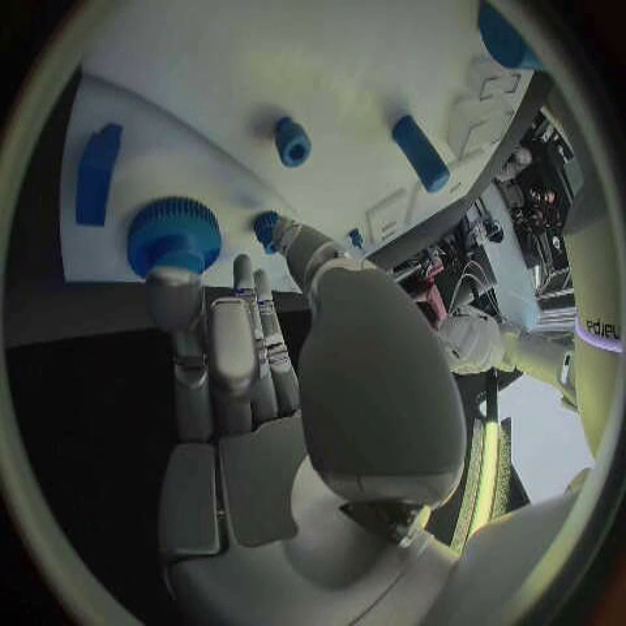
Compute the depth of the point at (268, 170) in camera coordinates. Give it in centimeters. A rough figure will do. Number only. 8
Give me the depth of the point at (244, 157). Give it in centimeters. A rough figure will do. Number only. 6
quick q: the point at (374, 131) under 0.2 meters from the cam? Yes
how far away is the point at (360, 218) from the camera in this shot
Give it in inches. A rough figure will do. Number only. 7
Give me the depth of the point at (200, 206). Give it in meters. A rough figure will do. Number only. 0.08
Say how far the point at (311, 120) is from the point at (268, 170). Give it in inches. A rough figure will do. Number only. 1
